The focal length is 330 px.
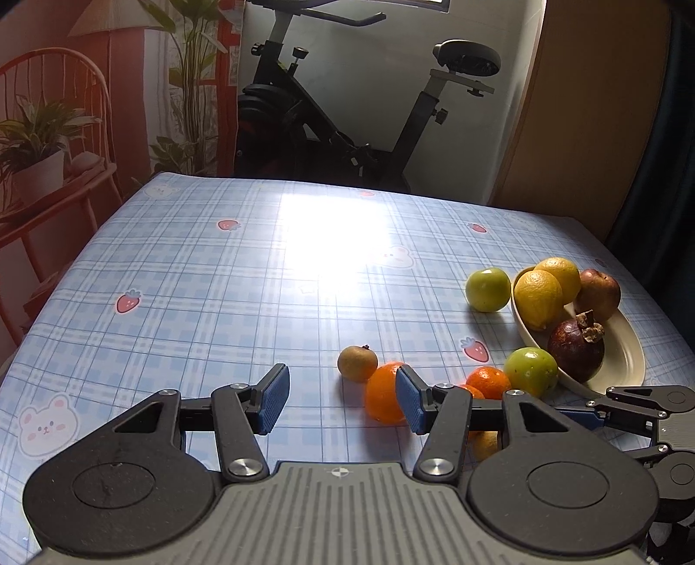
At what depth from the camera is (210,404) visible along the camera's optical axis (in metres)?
0.088

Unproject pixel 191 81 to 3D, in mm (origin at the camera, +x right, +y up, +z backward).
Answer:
(-426, 610, -712)

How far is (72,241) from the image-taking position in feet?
1.862

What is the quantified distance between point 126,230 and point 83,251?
6.3cm

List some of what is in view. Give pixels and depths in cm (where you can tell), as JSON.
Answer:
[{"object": "exercise bike", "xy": [320, 119], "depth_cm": 98.2}, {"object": "mandarins", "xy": [382, 391], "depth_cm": 18.6}, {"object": "plate", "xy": [621, 352]}]

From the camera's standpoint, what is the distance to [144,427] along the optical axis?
0.237 ft

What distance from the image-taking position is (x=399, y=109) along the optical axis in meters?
1.119

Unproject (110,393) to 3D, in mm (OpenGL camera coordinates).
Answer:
(-167, -73, -184)

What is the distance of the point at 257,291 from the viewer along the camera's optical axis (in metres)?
0.284

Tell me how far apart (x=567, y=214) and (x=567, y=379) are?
568mm

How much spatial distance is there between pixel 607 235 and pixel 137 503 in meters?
0.878

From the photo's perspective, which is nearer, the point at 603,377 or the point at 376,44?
the point at 603,377

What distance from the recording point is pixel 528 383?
7.95 inches

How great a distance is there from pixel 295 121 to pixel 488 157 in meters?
0.684

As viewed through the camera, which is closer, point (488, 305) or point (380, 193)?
point (488, 305)

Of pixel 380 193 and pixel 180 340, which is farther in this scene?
pixel 380 193

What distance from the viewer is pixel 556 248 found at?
0.444 metres

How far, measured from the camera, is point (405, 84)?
1046 mm
